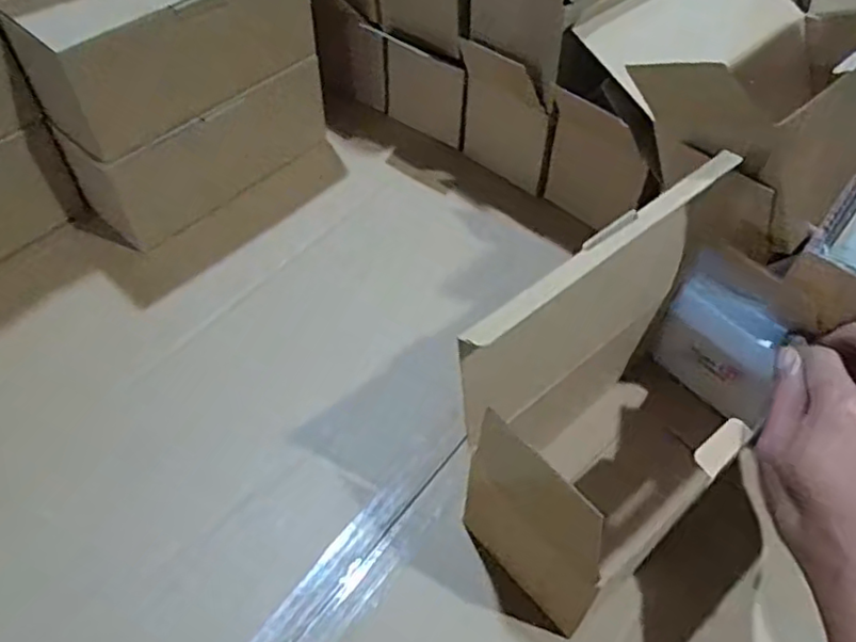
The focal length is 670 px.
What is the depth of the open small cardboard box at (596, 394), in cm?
39.3
